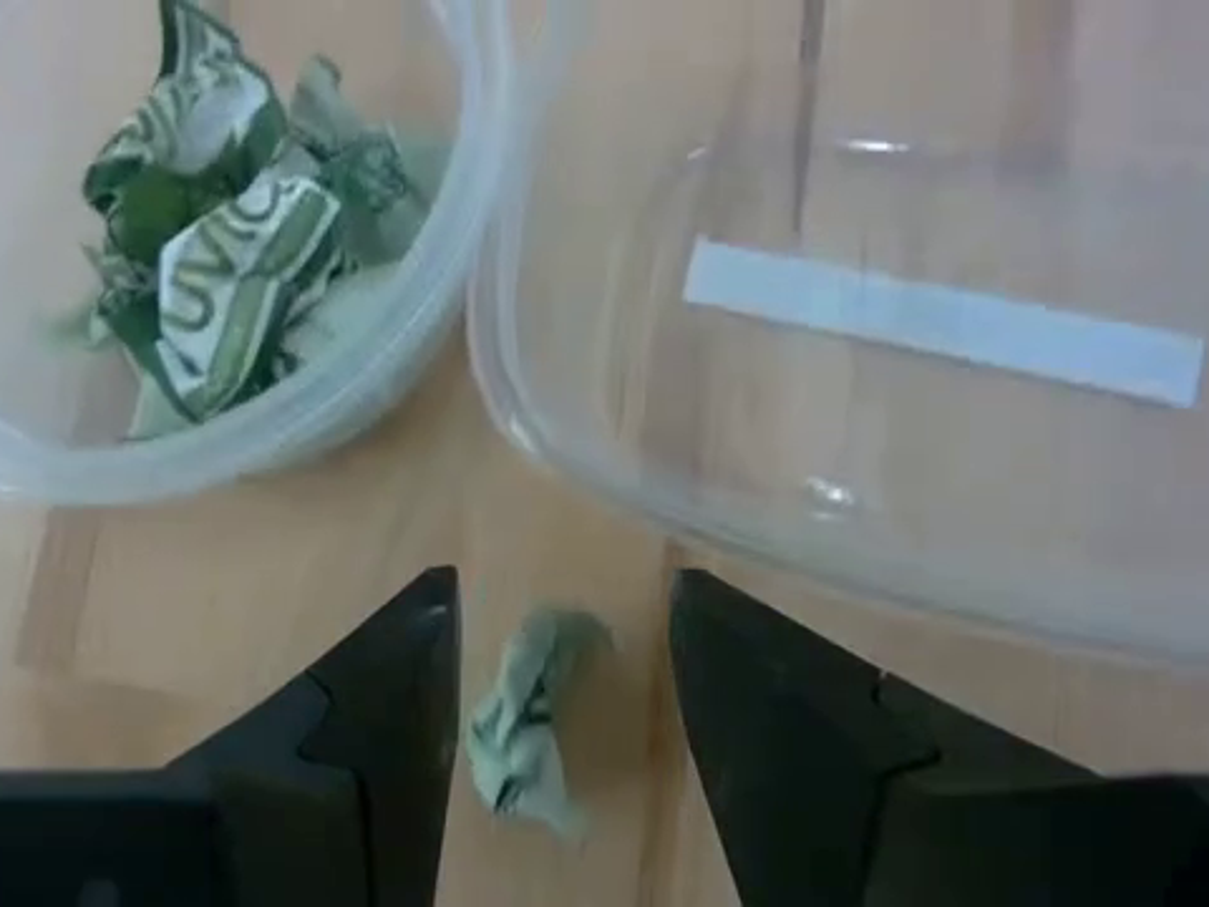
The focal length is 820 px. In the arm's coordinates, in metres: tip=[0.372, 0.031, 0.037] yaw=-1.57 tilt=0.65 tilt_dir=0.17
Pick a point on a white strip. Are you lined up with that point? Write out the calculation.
White strip: pixel (940, 321)
Going straight down, the gripper lands at: (583, 639)
Error right in the picture ~ 0.079 m
Error up in the picture ~ 0.065 m
Picture right, in the arm's axes = (cos(yaw), sin(yaw)) = (cos(-1.57), sin(-1.57)) = (0.001, -1.000)
Picture up, in the arm's axes = (-sin(yaw), cos(yaw)) = (1.000, 0.001)
Move = error right * picture right + error up * picture up = 0.079 * (0.001, -1.000) + 0.065 * (1.000, 0.001) = (0.065, -0.079) m
Goal = tip + move = (0.372, 0.031) + (0.065, -0.079) = (0.437, -0.048) m
Distance to move = sqrt(0.065**2 + (-0.079)**2) = 0.102 m
Lined up (within 0.02 m)? 0.102 >= 0.02, so no
